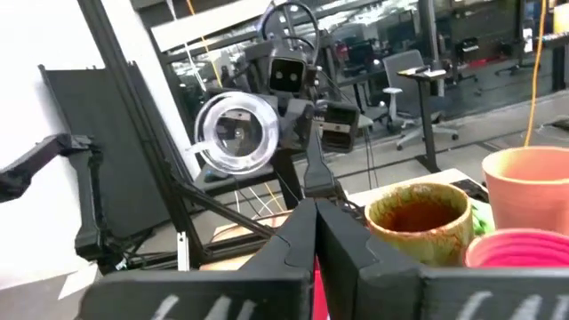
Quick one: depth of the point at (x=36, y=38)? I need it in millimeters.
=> 2676
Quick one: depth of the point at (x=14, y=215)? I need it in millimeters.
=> 2567
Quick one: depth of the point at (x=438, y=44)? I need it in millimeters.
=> 3325
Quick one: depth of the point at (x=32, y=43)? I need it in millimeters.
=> 2645
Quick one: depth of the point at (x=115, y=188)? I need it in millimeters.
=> 2850
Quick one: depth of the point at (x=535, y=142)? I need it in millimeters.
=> 2725
